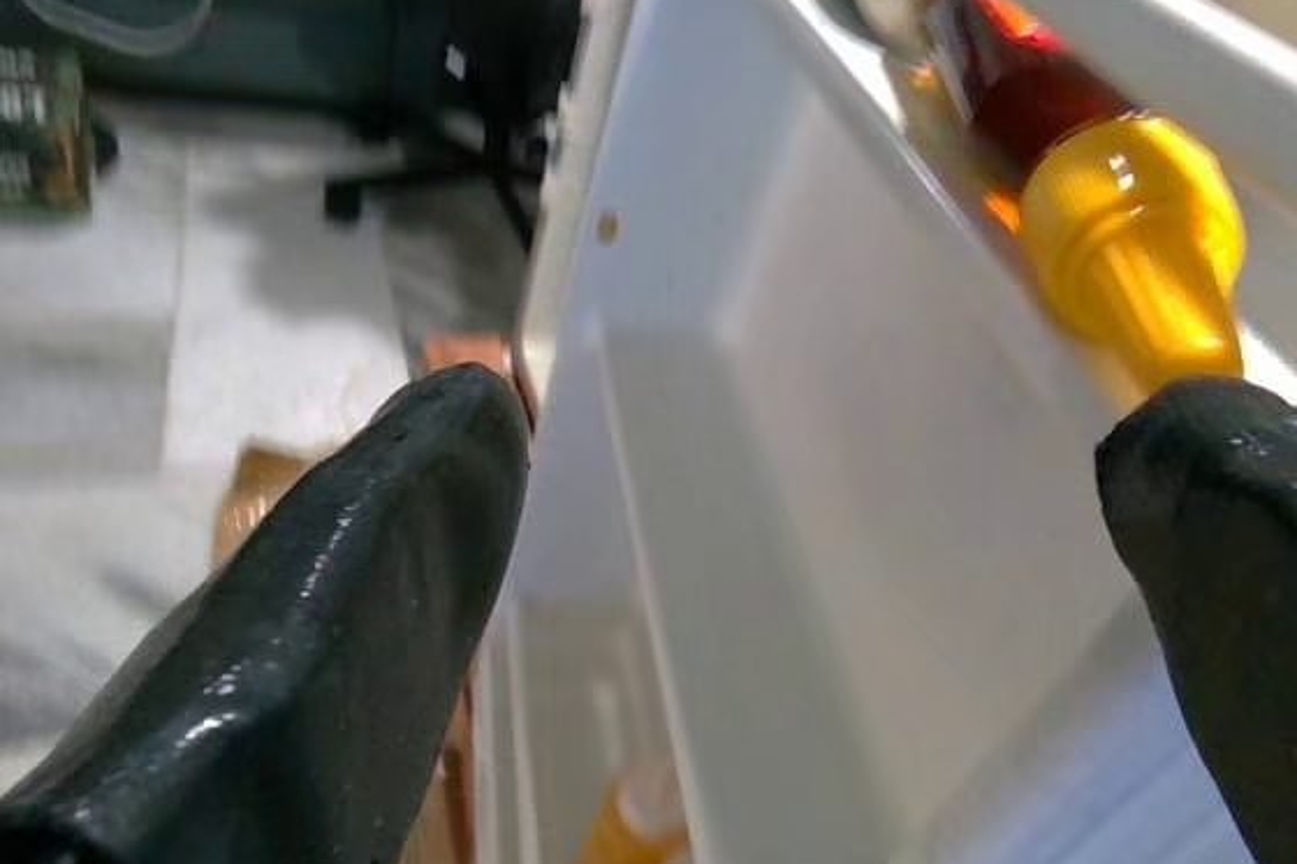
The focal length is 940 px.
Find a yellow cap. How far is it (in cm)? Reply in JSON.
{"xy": [1136, 232], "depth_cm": 16.0}
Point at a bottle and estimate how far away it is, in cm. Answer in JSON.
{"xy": [640, 823], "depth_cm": 46.0}
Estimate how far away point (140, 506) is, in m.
1.009
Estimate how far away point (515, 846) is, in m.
0.527
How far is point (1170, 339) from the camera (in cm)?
15.0
